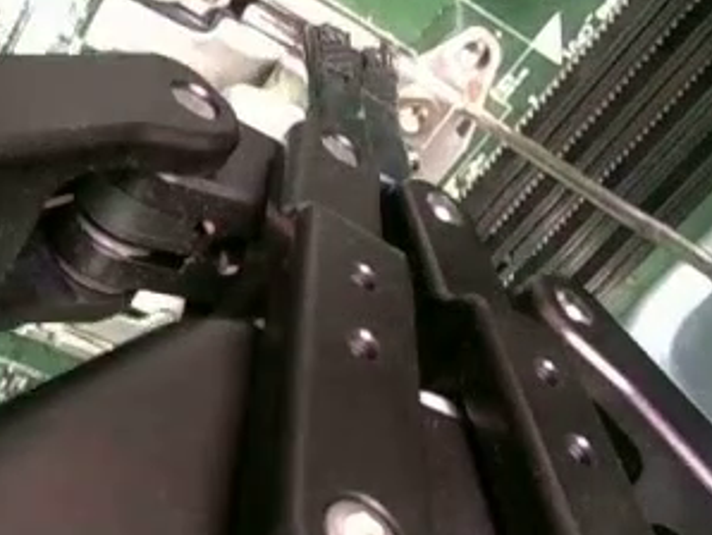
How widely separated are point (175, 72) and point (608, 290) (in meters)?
0.11

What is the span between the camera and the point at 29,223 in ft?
0.33

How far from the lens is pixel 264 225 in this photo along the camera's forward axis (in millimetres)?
121

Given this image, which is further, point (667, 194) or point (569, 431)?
point (667, 194)

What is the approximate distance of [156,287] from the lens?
0.380 ft

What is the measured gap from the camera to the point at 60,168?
9.9 cm

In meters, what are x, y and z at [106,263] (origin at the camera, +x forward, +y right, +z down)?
(0.111, -0.030, 0.000)

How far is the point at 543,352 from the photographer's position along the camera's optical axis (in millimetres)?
107

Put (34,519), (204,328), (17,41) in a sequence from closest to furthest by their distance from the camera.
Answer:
(34,519)
(204,328)
(17,41)

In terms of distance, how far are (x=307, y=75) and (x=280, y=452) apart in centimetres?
9.3

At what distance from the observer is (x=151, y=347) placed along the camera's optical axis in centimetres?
8.4

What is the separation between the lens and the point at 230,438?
7.9 centimetres

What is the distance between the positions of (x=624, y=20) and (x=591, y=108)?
0.02 meters

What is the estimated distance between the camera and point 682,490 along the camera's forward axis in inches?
4.44

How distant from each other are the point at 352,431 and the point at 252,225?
4.9cm

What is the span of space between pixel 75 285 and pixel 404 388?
4.5 cm

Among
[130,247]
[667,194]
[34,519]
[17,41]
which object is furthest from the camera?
[667,194]

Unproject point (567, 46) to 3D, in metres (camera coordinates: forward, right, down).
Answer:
(0.165, 0.035, -0.037)

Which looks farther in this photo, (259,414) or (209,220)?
(209,220)

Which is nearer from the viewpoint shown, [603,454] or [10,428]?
[10,428]

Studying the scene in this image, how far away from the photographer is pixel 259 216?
121mm

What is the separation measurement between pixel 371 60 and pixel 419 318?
5.5 cm

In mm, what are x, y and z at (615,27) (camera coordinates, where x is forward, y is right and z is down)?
(164, 43, -40)
